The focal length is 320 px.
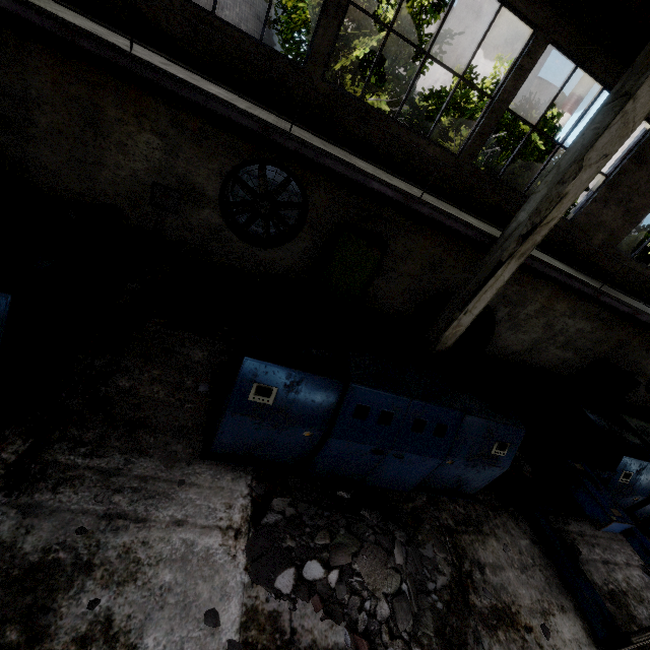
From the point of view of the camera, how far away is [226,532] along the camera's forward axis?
414 cm

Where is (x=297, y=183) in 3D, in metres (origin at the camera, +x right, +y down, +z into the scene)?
(-0.68, -3.45, 7.91)

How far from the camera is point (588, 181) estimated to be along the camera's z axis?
18.2ft

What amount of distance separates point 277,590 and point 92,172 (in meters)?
8.91

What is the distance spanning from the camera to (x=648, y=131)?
804 cm

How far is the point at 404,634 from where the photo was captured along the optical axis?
4.03 meters

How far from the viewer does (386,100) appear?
12188 millimetres

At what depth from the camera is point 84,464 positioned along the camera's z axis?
405 cm

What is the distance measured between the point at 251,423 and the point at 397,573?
2.75 m

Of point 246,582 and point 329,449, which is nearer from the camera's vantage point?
point 246,582

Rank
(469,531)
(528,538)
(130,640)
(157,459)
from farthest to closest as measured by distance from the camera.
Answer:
1. (528,538)
2. (469,531)
3. (157,459)
4. (130,640)

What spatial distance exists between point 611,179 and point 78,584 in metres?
13.1

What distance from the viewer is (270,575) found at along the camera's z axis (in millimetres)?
3982

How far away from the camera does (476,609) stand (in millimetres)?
4738

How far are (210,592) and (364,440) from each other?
2.55 metres

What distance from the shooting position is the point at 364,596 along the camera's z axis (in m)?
4.04

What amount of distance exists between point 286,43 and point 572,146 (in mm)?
11216

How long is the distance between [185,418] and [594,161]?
7.83 metres

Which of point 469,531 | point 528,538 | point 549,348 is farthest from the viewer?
point 549,348

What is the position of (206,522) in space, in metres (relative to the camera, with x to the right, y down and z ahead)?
(-1.50, 2.51, 4.13)

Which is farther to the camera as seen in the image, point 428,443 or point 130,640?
point 428,443

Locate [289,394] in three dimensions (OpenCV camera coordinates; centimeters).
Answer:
(-48, 96, 447)

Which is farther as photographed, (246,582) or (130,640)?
(246,582)
